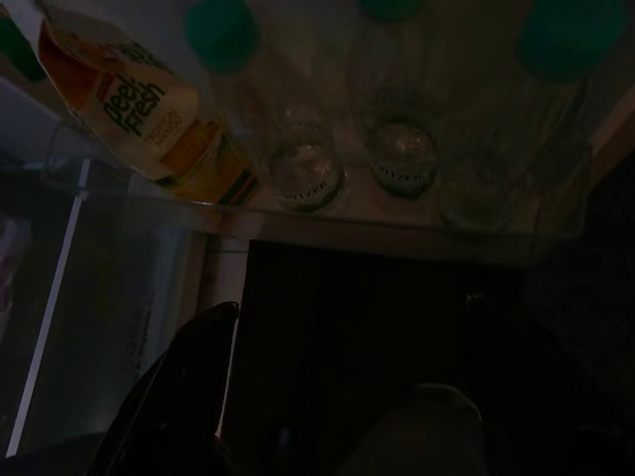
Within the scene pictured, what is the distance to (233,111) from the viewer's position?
202 mm

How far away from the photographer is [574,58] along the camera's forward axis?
0.134m

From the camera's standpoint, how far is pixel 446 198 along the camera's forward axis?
287 millimetres

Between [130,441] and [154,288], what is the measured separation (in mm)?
440

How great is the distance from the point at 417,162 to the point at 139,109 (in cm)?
16.7

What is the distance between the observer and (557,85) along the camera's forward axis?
149mm

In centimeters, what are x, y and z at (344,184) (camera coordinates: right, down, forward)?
(2.1, -3.9, 32.4)

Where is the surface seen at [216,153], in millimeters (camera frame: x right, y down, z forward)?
(-71, -56, 278)

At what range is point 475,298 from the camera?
0.322 feet

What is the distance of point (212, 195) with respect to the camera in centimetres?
31.1

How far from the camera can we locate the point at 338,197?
306 millimetres

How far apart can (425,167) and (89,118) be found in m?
0.199

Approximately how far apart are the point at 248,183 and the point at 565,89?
24.1 cm

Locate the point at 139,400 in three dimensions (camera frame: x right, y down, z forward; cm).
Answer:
(-3.2, 3.0, 7.1)

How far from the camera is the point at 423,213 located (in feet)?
1.042

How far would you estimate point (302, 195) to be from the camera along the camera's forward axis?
0.279 metres
